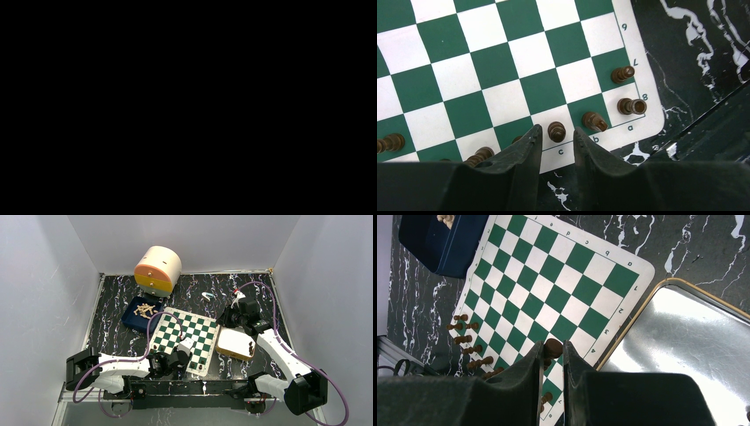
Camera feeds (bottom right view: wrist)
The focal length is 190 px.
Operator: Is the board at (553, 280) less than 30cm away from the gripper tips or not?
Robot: yes
